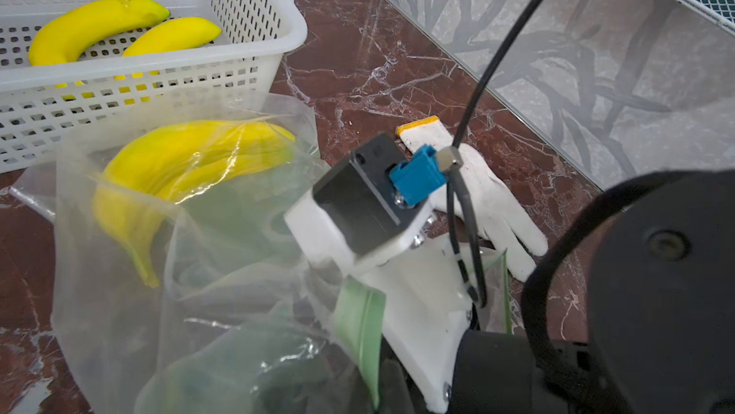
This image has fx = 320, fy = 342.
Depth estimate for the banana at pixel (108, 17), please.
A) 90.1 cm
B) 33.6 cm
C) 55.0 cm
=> B
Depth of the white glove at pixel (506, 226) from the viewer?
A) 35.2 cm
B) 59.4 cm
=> A
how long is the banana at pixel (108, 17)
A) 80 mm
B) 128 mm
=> B
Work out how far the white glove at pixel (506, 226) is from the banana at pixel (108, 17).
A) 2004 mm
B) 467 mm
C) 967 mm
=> B
